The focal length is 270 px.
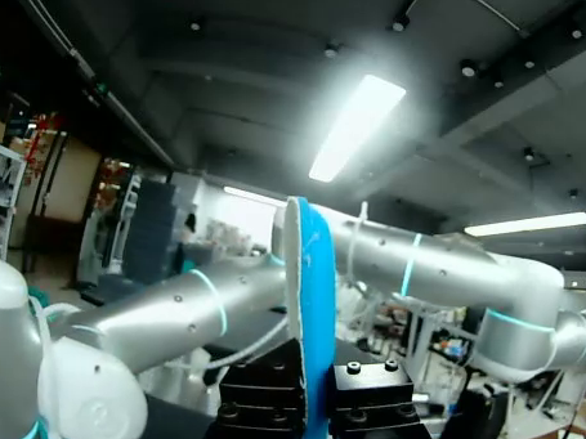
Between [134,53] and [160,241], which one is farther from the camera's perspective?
[134,53]

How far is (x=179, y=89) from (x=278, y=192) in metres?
2.347

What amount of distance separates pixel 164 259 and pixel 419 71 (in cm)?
244.3

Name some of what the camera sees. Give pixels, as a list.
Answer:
- insole [311, 352]

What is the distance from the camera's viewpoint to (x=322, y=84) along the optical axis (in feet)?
7.719

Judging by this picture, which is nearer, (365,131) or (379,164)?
(365,131)

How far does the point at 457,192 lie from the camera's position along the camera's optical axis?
3.386 meters

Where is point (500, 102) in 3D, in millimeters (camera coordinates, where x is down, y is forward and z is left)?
(-892, 1404, -1451)

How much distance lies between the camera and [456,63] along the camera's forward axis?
1.616m

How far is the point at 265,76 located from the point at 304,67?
0.385 metres

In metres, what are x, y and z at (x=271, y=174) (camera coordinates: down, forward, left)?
(-0.779, 4.667, 0.381)

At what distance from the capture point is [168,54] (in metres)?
2.311

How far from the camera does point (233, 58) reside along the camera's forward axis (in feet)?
7.570

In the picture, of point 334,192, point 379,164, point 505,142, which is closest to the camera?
point 505,142

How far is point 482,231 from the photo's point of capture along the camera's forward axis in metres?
3.473

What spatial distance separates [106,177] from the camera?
356.7 cm

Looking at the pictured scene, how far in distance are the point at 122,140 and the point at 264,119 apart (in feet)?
8.770

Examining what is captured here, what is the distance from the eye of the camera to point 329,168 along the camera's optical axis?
3.186 m
